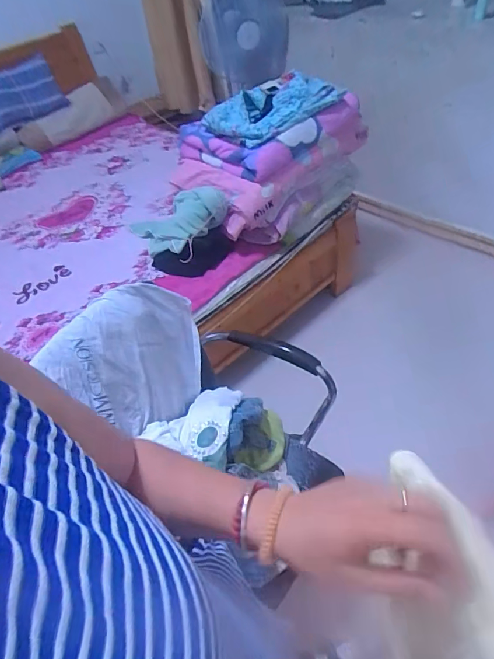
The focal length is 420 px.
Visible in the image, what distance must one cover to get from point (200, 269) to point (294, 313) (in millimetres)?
555

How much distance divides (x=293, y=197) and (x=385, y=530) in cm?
153.2

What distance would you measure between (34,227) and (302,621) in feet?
7.005

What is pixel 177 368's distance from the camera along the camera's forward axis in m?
1.071

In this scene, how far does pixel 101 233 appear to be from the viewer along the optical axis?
205.2 cm

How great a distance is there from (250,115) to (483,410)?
1.847 meters

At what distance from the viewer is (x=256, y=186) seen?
62.62 inches

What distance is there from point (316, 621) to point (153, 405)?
779 millimetres

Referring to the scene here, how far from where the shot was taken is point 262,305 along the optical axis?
175.8 cm

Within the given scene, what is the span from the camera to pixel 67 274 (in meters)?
1.884

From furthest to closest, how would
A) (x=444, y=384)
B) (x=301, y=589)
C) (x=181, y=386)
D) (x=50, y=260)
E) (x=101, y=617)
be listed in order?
(x=444, y=384), (x=50, y=260), (x=301, y=589), (x=181, y=386), (x=101, y=617)

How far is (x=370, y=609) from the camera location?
45.09 inches

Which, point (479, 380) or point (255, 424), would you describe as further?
point (479, 380)

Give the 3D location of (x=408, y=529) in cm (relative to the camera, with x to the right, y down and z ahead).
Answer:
(10.5, 13.0, 27.5)

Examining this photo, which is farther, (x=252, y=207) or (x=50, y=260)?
(x=50, y=260)

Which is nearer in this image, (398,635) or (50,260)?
(398,635)

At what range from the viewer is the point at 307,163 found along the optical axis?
65.55 inches

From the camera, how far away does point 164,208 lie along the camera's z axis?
209.0 centimetres

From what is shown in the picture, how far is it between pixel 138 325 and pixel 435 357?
190.4 centimetres

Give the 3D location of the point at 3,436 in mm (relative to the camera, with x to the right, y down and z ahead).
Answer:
(-129, 57, 225)

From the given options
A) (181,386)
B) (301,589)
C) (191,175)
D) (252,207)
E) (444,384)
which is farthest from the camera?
(444,384)

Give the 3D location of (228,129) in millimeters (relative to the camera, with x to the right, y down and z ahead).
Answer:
(-71, -757, 1606)

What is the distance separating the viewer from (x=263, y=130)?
1543 millimetres
